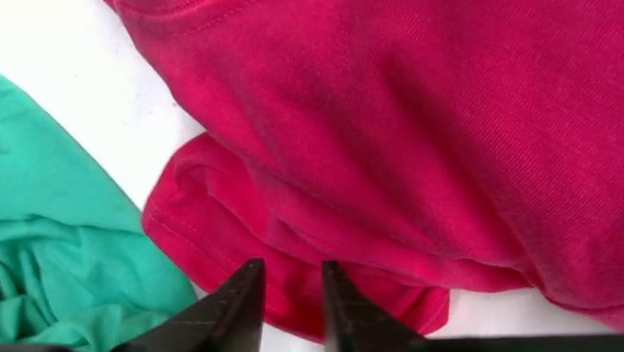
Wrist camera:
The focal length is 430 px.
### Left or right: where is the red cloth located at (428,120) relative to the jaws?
right

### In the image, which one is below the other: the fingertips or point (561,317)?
point (561,317)

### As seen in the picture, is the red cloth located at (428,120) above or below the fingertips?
above

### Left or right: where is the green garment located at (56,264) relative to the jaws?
left

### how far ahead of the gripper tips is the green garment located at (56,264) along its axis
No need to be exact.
2 inches

